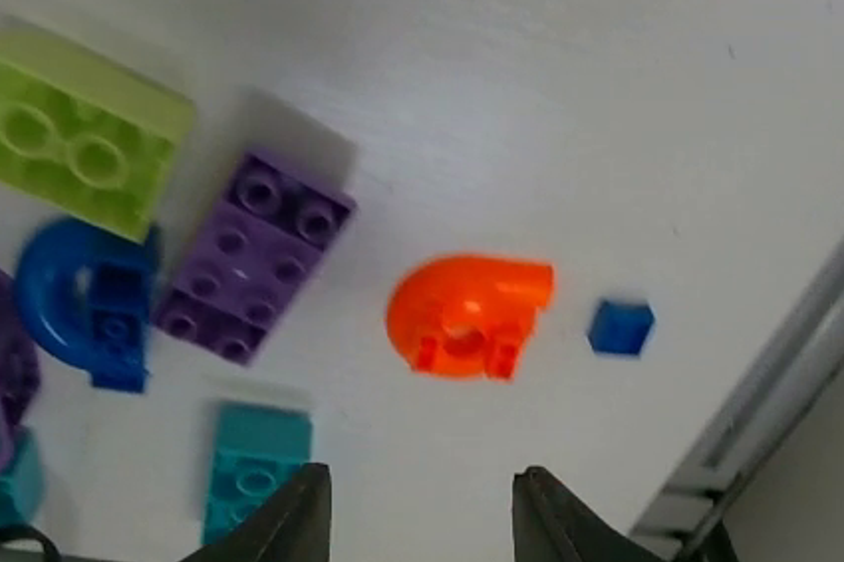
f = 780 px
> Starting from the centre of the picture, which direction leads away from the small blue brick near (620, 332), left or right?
left
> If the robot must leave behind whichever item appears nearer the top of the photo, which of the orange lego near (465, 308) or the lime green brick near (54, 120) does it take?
the orange lego
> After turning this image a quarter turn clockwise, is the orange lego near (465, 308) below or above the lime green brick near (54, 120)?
below
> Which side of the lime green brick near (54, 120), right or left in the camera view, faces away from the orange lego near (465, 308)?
left
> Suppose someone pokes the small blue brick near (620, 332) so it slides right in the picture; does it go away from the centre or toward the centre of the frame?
away from the centre
